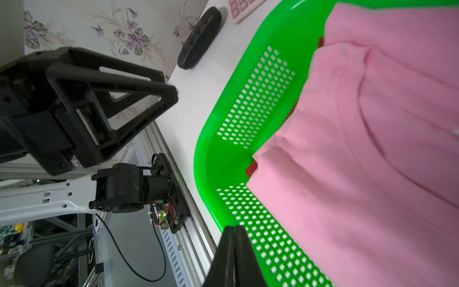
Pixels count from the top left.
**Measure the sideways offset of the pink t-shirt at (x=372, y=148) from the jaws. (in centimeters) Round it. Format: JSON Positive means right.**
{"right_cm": 12}

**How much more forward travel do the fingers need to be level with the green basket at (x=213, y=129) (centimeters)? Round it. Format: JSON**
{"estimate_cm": 14}

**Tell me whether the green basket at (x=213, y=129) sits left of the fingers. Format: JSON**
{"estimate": true}

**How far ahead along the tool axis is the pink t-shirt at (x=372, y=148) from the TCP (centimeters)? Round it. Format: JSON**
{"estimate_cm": 6}

